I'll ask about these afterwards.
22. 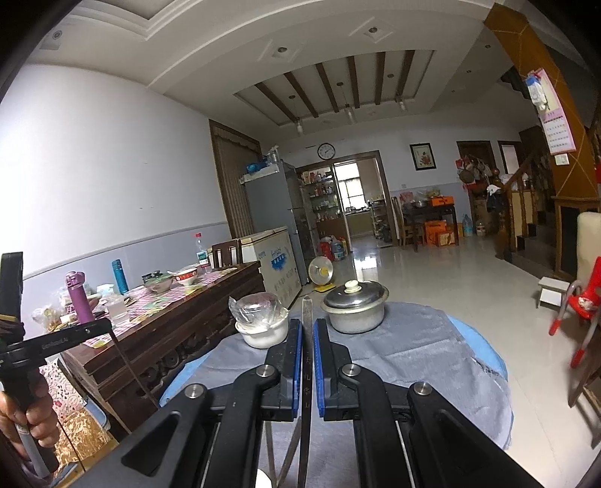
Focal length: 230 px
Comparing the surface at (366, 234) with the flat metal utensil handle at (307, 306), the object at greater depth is the surface at (366, 234).
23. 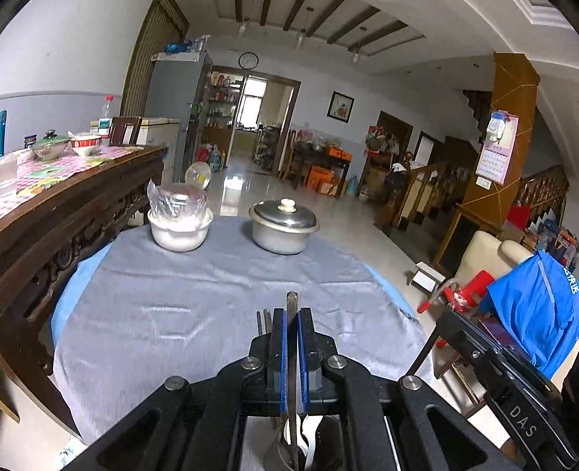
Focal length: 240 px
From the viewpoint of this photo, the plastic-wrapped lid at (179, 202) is 53.5 centimetres away.
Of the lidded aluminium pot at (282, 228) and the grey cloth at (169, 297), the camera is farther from the lidded aluminium pot.
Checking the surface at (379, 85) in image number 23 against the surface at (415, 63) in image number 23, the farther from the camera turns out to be the surface at (379, 85) in image number 23.
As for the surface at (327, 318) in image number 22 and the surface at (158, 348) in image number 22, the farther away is the surface at (327, 318) in image number 22.
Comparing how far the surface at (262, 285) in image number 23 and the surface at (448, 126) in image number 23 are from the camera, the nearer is the surface at (262, 285) in image number 23.
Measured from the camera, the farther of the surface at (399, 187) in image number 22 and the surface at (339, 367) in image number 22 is the surface at (399, 187) in image number 22.
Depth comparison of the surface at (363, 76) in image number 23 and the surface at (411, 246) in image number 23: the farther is the surface at (363, 76) in image number 23.
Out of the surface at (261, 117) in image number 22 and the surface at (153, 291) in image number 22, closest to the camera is the surface at (153, 291) in image number 22.
